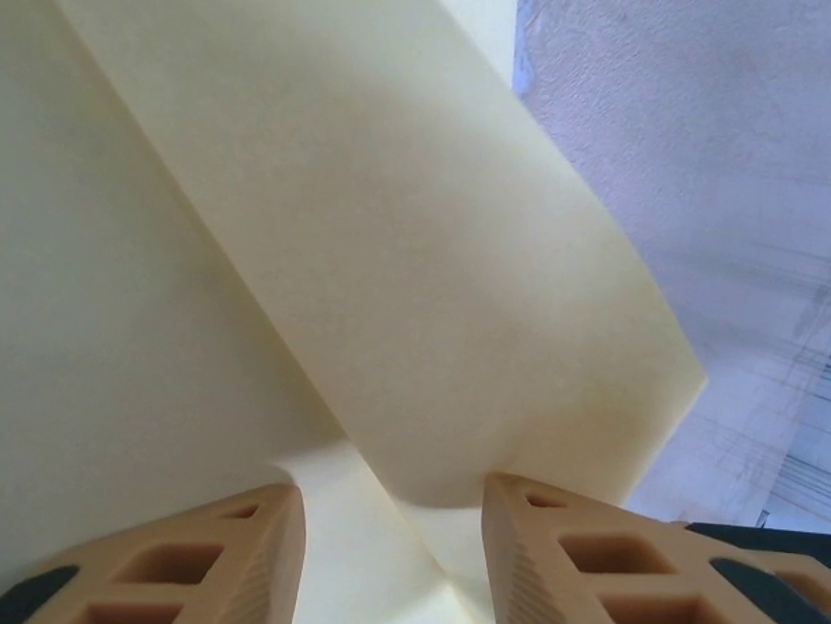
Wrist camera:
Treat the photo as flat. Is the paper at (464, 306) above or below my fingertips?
above

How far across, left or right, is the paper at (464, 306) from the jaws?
right by 0.014 metres

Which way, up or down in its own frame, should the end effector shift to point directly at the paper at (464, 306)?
up

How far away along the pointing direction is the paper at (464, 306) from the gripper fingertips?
0.017 metres

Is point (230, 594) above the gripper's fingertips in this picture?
no

